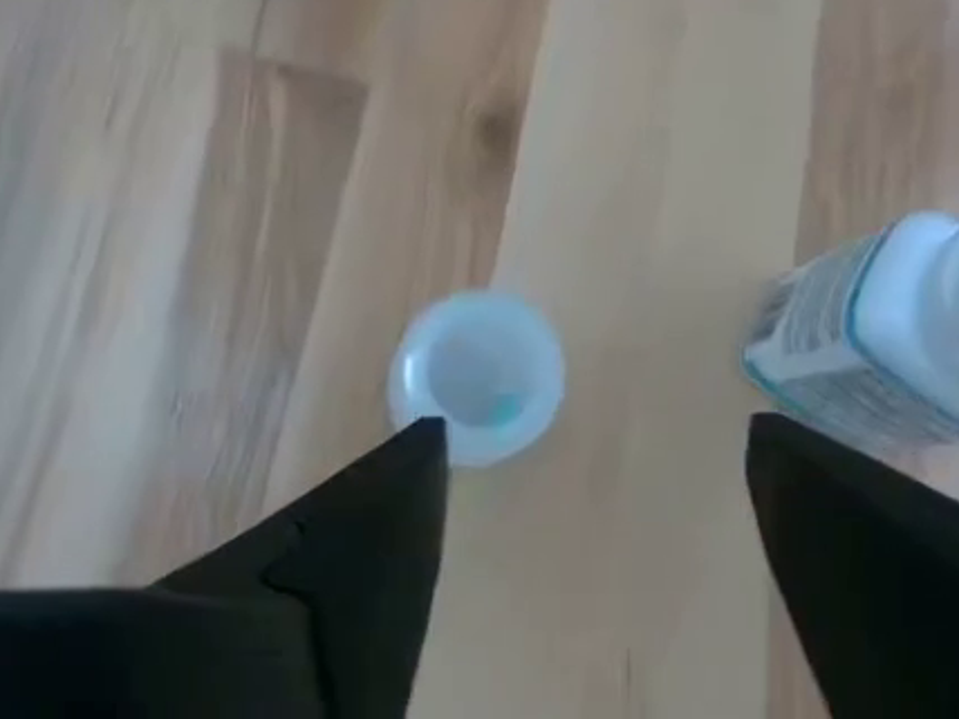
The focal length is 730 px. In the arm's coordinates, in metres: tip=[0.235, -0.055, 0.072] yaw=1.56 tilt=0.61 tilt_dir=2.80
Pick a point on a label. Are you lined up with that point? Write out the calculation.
Label: pixel (857, 348)
Where the gripper would land if it went straight down: (499, 466)
Gap right in the image ≈ 0.070 m
Gap up in the image ≈ 0.024 m
Image right, in the arm's axes = (cos(yaw), sin(yaw)) = (cos(1.56), sin(1.56)) = (0.011, 1.000)
Image up, in the arm's axes = (-sin(yaw), cos(yaw)) = (-1.000, 0.011)
Move = gap right × image right + gap up × image up = 0.070 × (0.011, 1.000) + 0.024 × (-1.000, 0.011) = (-0.023, 0.070) m
Target = tip + move = (0.235, -0.055) + (-0.023, 0.070) = (0.212, 0.015) m
Length of the move = √((-0.023)² + 0.070²) = 0.074 m
Lined up (within 0.02 m)? 0.074 ≥ 0.02, so no
